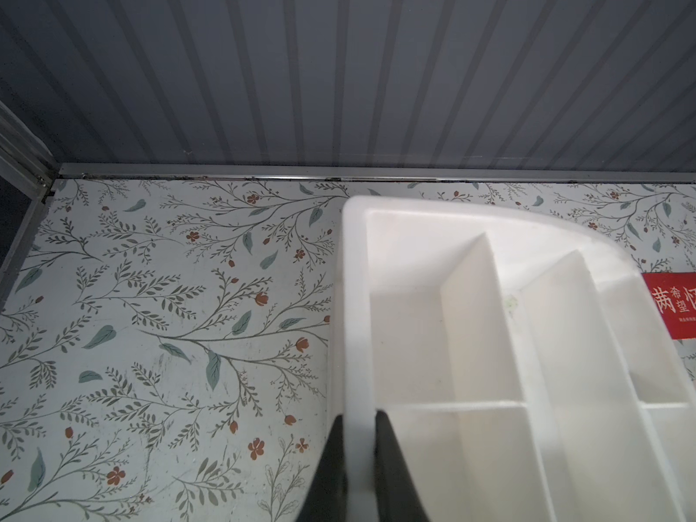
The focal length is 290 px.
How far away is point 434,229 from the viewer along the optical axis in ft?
0.463

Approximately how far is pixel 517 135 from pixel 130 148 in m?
0.597

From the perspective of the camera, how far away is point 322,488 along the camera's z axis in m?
0.066

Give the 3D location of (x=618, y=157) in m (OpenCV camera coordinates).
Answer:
(0.495, -0.177, 0.514)

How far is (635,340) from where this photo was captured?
147mm

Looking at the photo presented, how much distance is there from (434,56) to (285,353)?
1.244 ft

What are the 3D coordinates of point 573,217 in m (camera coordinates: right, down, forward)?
(0.370, -0.067, 0.463)

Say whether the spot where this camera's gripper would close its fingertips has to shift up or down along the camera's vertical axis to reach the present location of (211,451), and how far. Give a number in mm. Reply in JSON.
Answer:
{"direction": "down", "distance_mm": 130}

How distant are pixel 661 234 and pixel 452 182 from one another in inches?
13.97

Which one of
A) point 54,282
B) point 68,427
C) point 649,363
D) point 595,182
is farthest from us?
point 595,182

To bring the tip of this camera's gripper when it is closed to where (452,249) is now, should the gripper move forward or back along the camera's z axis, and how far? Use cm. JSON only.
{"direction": "forward", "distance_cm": 5.9}

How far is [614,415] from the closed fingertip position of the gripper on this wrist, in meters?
0.137

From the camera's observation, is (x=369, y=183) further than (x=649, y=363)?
Yes

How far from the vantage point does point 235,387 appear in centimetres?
32.8

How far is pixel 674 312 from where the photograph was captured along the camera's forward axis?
0.403 m

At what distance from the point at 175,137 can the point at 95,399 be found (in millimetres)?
326

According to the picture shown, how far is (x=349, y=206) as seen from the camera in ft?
0.428

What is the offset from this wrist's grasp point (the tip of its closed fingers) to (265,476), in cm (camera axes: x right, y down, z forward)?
(-8.6, 15.1, 20.0)

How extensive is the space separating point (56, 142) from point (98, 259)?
19.7 centimetres

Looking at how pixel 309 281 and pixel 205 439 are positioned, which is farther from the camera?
pixel 309 281

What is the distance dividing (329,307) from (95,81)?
0.380 m

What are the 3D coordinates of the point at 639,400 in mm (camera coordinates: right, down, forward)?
(136, 61, 131)

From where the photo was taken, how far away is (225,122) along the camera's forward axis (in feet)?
1.370

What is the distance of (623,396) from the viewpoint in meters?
0.136

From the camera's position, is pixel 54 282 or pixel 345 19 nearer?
pixel 345 19

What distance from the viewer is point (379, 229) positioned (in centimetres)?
13.9

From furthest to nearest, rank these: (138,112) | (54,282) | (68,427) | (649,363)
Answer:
(138,112), (54,282), (68,427), (649,363)
